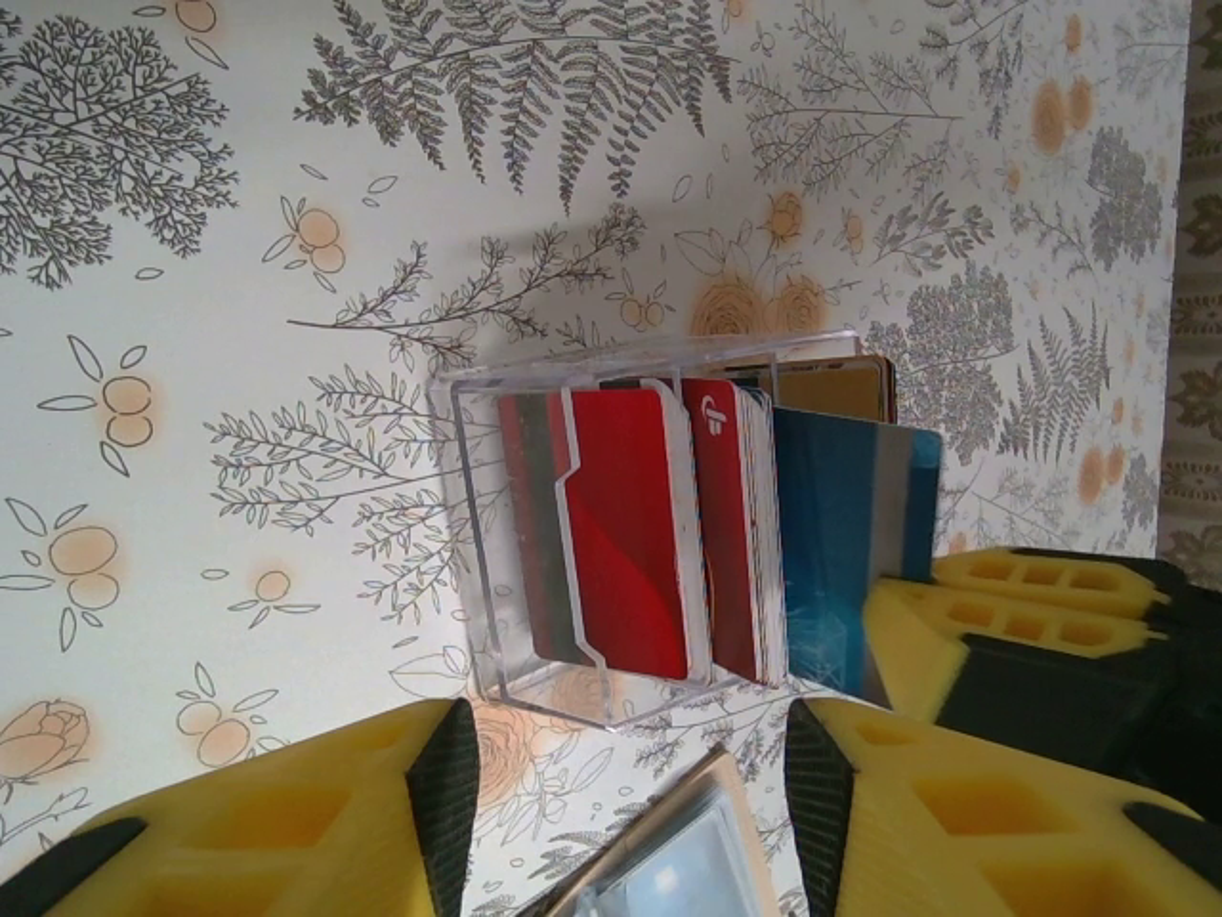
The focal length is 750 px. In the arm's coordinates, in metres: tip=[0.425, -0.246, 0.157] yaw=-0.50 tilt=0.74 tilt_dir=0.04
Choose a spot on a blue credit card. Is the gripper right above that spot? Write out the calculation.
Blue credit card: pixel (854, 478)
Where the gripper would land: (316, 552)
Gap right in the picture ~ 0.111 m
Gap up in the picture ~ 0.018 m
Picture right, in the arm's axes = (cos(yaw), sin(yaw)) = (cos(-0.50), sin(-0.50)) = (0.878, -0.479)
Picture up, in the arm's axes = (-sin(yaw), cos(yaw)) = (0.479, 0.878)
Move = gap right * picture right + gap up * picture up = 0.111 * (0.878, -0.479) + 0.018 * (0.479, 0.878) = (0.106, -0.037) m
Target = tip + move = (0.425, -0.246) + (0.106, -0.037) = (0.531, -0.283) m
Length of the move = sqrt(0.106**2 + (-0.037)**2) = 0.112 m
Lined up (within 0.02 m)? 0.112 >= 0.02, so no
